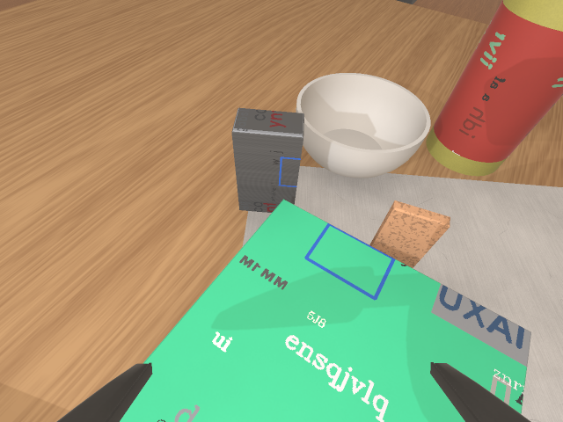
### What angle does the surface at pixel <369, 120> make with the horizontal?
roughly 52 deg

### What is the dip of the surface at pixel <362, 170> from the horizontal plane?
roughly 73 deg

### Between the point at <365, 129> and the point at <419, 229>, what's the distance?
roughly 5 inches

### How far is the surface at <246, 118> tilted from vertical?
roughly 90 deg

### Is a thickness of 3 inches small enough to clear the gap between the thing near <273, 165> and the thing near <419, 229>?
no

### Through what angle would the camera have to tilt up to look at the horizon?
roughly 53 deg

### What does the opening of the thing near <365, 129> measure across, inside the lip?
roughly 3 inches

